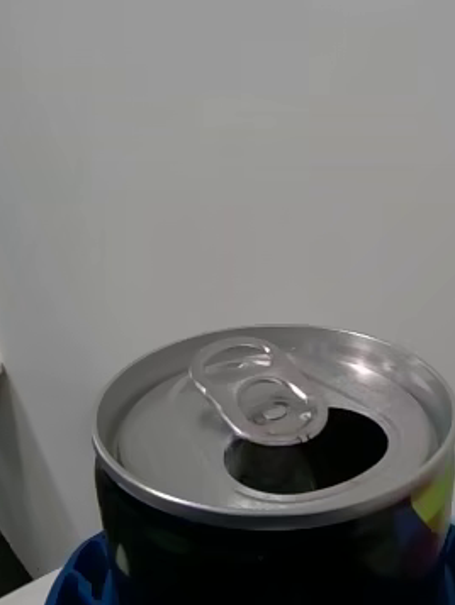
**the depth at pixel column 180, row 299? Report lengths in inches.**
27.0 inches.

**Give an estimate of the distance between pixel column 121, row 336 and pixel column 454, row 127. Report lengths in inches.**
23.3 inches.

**distance from camera to pixel column 55, row 4? Report lengths in inches.**
28.8 inches.

**How far is pixel column 258, row 36 from where the picture was taken? Report lengths in inches.**
18.1 inches.

**depth of pixel column 376, row 7
Report lengths in inches.**
14.4 inches.

**Which lies at a shorter distance from the camera: pixel column 121, row 336 or pixel column 454, row 127?**
Pixel column 454, row 127.

